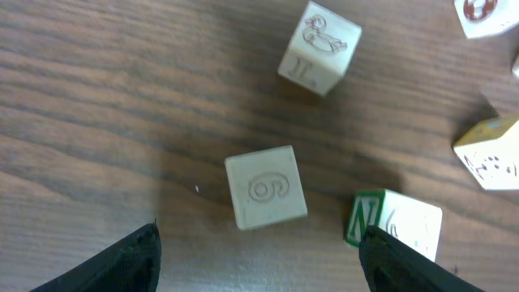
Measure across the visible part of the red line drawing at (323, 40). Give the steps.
True size ≈ 2.2 cm
Endpoints: (305, 20), (335, 53)
Size in the image = √((335 − 305)² + (53 − 20)²) = 45 px
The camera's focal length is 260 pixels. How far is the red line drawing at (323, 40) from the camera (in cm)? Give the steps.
Distance from the camera = focal length × true size ÷ size in the image = 260 × 2.2 ÷ 45 = 12.7 cm
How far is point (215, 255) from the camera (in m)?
0.133
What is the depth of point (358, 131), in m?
0.156
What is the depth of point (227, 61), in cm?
15.1
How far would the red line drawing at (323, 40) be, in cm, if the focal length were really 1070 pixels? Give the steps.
Distance from the camera = focal length × true size ÷ size in the image = 1070 × 2.2 ÷ 45 = 52.3 cm
